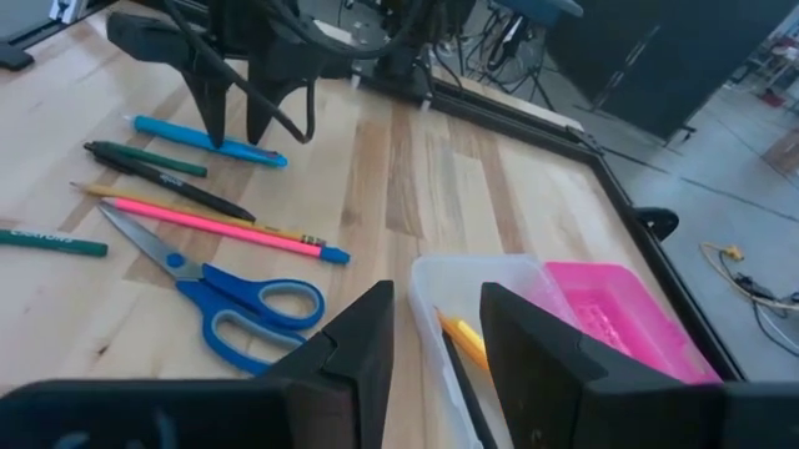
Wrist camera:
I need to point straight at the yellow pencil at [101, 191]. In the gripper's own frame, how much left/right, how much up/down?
Shift 23.1 centimetres left and 2.5 centimetres down.

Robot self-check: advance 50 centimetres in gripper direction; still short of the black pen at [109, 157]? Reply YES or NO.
NO

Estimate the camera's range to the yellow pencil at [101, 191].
29.8 centimetres from the camera.

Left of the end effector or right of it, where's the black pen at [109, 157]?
I'd say left.

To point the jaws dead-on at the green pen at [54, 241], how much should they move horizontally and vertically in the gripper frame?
The gripper should go 23.2 centimetres left and 4.3 centimetres down.

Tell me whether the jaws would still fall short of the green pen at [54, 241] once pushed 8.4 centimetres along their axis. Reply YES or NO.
YES

